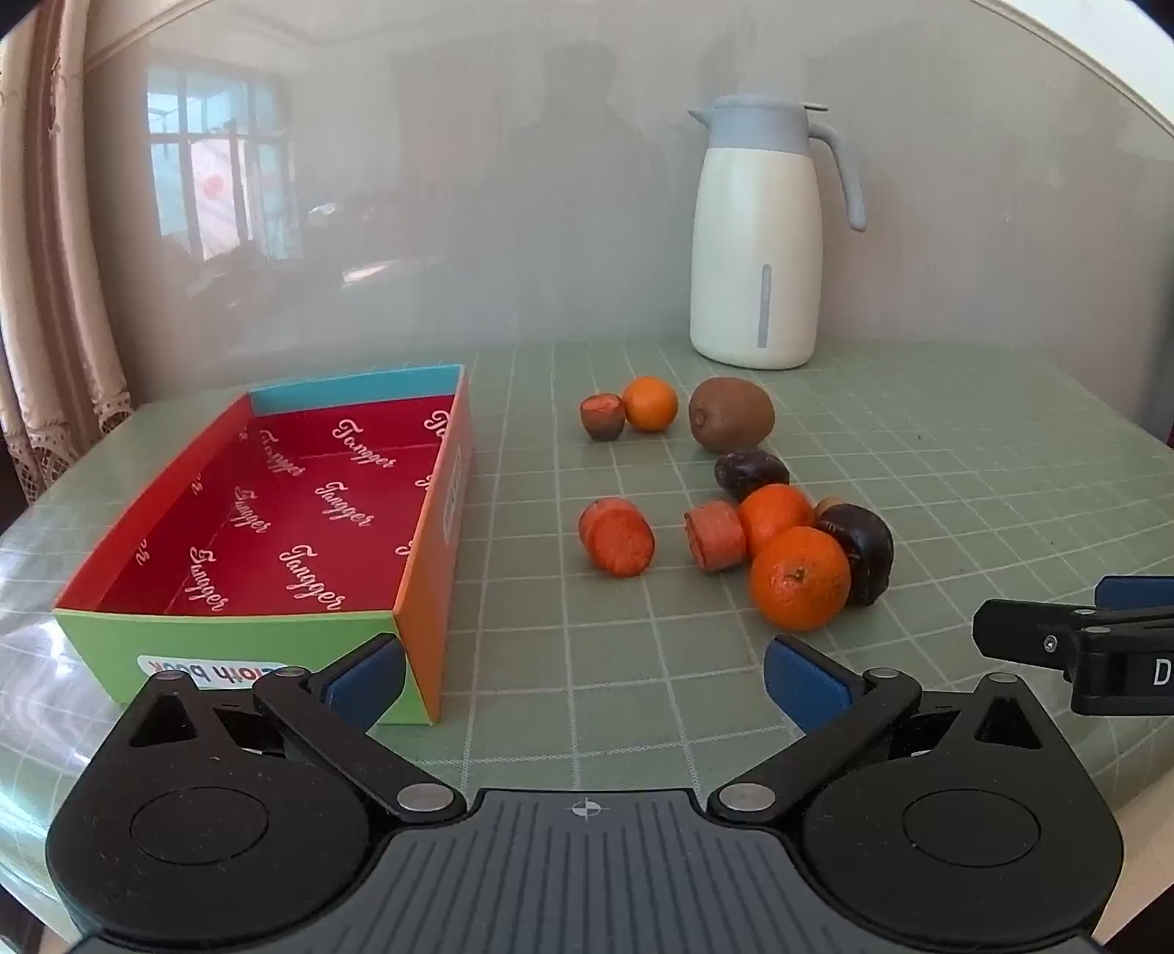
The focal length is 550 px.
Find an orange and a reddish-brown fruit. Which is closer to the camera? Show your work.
Orange: at (800, 581), depth ~ 20.5 cm
Reddish-brown fruit: at (601, 415), depth ~ 36.4 cm
Compare the depths: 20.5 < 36.4
Closer to the camera: orange
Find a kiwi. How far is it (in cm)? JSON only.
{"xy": [731, 412], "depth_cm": 33.6}
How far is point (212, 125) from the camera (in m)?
0.407
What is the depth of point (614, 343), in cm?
56.1
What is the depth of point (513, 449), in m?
0.369
